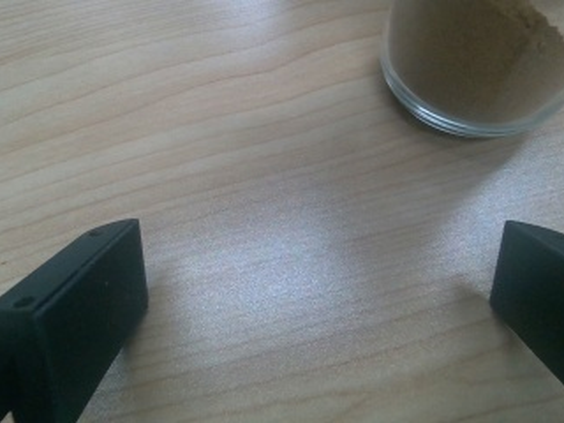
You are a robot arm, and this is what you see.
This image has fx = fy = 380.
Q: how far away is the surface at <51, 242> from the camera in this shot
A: 13.9 cm
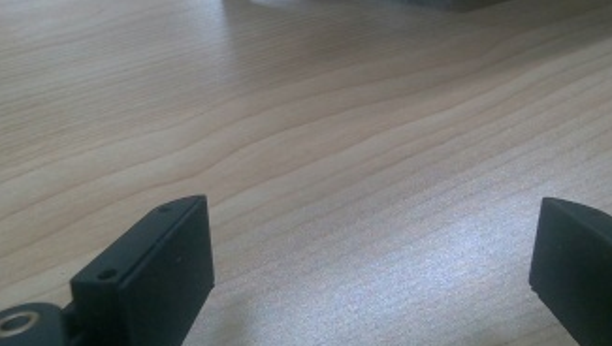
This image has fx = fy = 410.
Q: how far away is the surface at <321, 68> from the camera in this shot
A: 13.7 cm
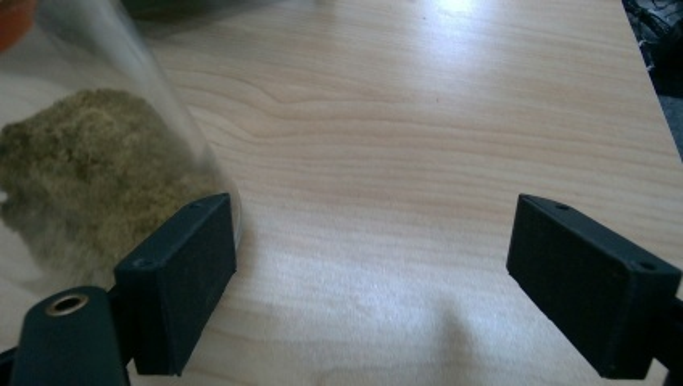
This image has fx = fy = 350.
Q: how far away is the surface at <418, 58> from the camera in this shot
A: 22.9 cm
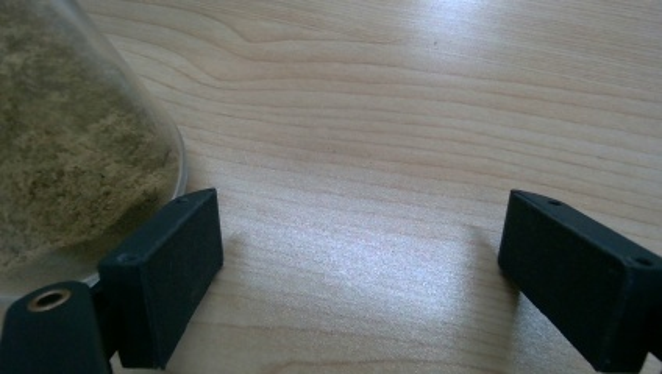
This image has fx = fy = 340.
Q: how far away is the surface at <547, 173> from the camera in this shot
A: 14.5 cm
